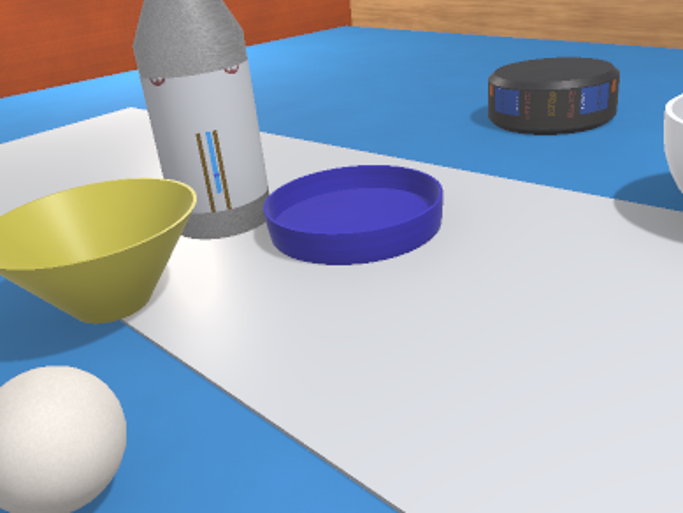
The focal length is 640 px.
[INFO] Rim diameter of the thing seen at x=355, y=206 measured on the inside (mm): 86 millimeters
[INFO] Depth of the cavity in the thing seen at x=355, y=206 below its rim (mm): 13 millimeters
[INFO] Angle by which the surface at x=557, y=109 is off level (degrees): 90°
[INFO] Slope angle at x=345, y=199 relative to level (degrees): 1°
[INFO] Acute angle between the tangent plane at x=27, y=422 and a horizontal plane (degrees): 37°
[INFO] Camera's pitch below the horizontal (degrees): 27°
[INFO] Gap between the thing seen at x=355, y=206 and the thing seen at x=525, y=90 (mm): 123 millimeters
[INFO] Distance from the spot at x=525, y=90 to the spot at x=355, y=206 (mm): 158 millimeters
